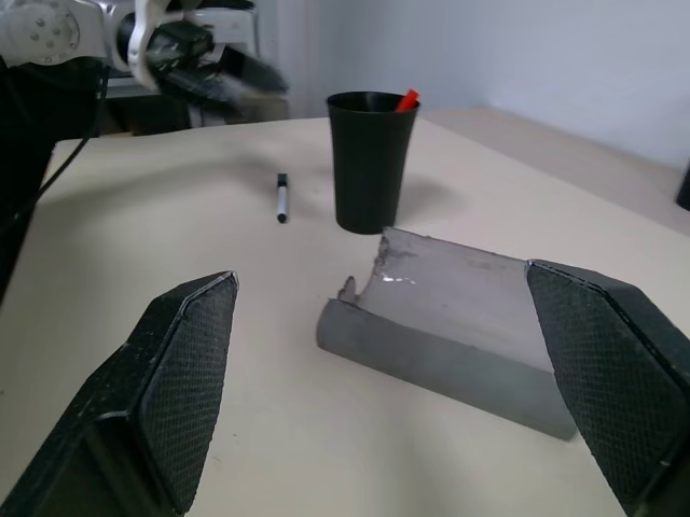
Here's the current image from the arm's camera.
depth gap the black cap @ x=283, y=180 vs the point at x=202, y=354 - 39.0 cm
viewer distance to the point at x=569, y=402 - 8.2 cm
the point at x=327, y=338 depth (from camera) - 25.8 cm
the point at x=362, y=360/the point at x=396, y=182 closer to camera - the point at x=362, y=360
